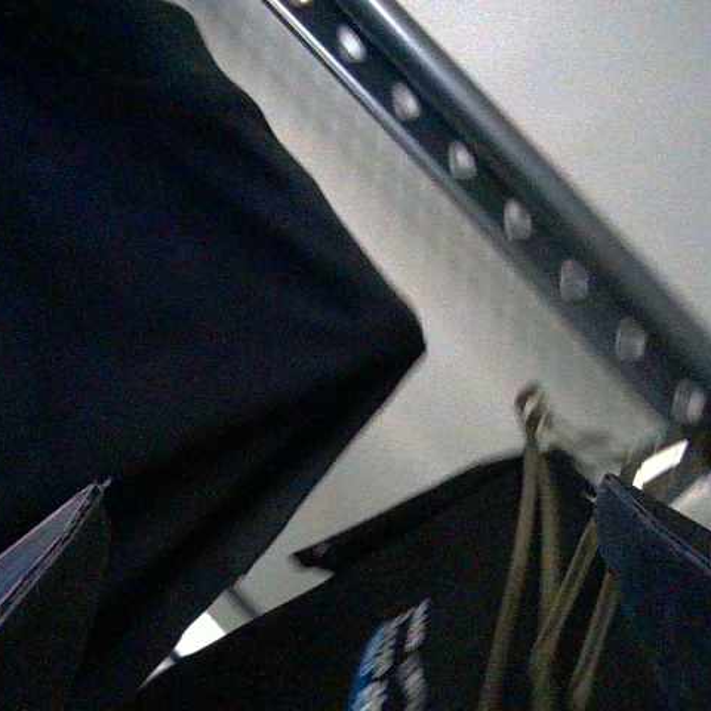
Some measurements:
How far does the hand have to reach forward to get level with the rack rail at 526,224? No need to be exact. 29 cm.
left or right of the jaws: the rack rail at 526,224 Right.
